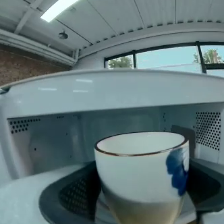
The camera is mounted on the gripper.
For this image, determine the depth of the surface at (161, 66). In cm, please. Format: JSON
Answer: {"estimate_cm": 215}
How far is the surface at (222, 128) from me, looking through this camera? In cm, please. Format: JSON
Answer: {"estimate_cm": 9}
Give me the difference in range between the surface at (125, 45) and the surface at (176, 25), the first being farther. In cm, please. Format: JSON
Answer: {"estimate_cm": 79}
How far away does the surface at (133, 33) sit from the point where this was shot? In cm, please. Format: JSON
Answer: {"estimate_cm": 209}
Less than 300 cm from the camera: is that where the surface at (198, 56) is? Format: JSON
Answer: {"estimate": true}
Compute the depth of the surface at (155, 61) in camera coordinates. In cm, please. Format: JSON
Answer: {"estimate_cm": 222}
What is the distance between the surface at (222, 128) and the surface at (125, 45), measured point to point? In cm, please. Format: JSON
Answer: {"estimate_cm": 287}
